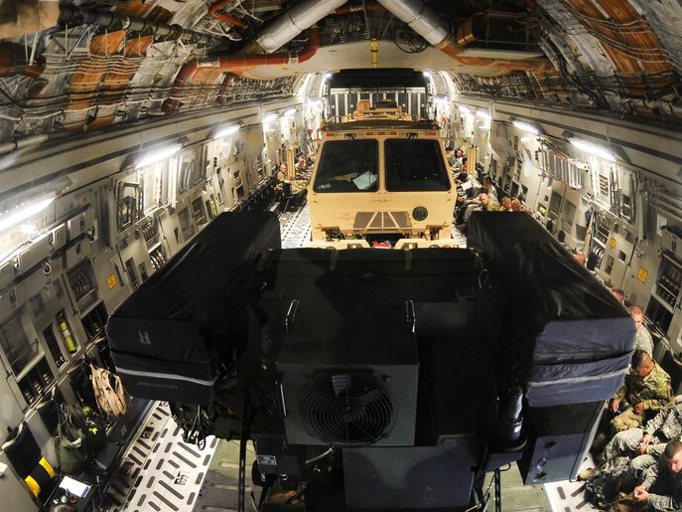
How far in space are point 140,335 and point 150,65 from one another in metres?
5.62

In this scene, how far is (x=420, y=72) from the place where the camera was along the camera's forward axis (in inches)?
425

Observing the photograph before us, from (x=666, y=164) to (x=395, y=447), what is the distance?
5.29 metres

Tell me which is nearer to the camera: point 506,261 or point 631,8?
point 506,261

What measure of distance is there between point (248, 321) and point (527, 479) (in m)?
2.29

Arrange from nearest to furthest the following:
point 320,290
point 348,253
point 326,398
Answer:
point 326,398, point 320,290, point 348,253

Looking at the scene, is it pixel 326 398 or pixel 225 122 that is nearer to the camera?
pixel 326 398

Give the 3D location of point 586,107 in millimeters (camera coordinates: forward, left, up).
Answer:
(8090, -4679, 2817)

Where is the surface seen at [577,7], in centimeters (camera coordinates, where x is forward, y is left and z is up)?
(517, -290, 304)

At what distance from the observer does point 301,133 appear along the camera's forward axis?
21619 mm

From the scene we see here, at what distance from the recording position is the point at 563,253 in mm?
3661

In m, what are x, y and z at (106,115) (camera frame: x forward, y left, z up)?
(7.39, 3.73, 2.26)

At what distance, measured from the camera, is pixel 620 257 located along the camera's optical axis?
7.90 meters

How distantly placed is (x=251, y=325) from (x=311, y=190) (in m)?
4.97

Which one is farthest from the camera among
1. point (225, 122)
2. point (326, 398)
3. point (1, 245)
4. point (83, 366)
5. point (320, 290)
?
point (225, 122)

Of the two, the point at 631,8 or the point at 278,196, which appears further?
the point at 278,196

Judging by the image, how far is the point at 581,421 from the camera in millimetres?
2969

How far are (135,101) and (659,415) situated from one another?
928cm

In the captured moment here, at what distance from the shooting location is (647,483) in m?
4.91

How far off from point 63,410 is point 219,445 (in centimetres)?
200

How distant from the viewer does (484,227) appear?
4253mm

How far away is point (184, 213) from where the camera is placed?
11.3m

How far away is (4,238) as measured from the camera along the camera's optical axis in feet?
18.2
